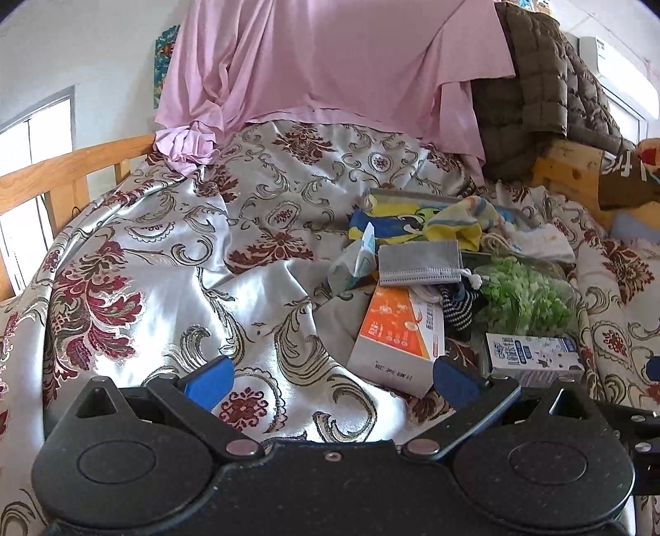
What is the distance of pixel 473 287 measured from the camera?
0.961ft

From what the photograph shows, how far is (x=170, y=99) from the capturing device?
2.786 feet

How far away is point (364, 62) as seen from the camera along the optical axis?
86.9 centimetres

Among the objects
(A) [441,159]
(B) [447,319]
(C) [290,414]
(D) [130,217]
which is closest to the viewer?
(C) [290,414]

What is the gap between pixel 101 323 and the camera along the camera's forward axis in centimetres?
19.3

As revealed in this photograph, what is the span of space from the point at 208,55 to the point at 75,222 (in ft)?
2.98

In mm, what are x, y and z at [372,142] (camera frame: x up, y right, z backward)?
(356, 96, -716)

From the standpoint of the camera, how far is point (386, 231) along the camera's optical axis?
512 mm

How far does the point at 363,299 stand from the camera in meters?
0.33

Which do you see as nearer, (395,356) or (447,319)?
(395,356)

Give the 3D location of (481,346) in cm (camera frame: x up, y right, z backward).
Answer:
(-6.3, 14.9, -28.2)

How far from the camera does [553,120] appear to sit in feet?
1.74

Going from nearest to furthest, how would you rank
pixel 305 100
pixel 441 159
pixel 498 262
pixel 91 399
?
pixel 91 399 < pixel 498 262 < pixel 441 159 < pixel 305 100

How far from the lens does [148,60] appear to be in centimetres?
82.5

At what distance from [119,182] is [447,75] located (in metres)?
0.93

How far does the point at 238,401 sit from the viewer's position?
19.7 cm

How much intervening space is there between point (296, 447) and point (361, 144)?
0.76 meters

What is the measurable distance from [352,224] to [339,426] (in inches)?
12.70

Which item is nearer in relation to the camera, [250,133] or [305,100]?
[250,133]

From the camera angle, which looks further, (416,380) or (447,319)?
(447,319)

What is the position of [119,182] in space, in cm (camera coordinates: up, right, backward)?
(23.9, -50.3, -56.5)

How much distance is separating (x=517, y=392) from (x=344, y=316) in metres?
0.24

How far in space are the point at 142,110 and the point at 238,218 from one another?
36.29 inches
